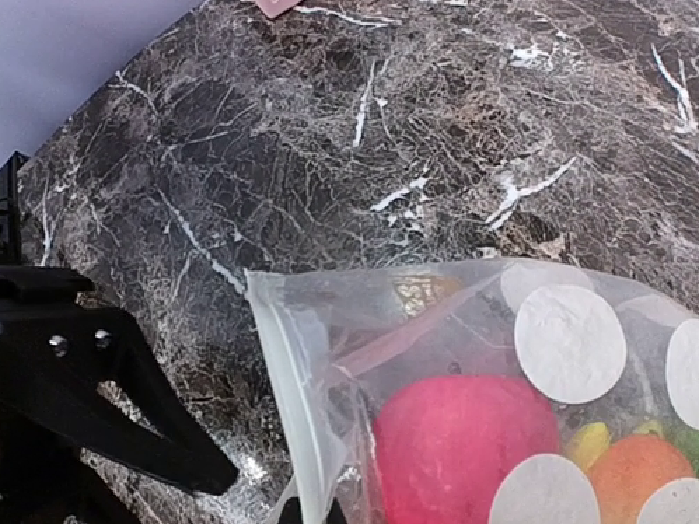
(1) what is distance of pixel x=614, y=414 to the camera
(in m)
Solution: It's about 0.192 meters away.
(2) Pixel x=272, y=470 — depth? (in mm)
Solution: Roughly 243 millimeters from the viewpoint.
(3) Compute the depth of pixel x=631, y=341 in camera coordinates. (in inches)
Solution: Around 8.1 inches.
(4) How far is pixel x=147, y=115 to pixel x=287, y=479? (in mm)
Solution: Best guess: 375 millimeters.
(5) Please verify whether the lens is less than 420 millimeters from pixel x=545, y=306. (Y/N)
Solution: Y.
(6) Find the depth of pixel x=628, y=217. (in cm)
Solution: Approximately 23.4 centimeters.
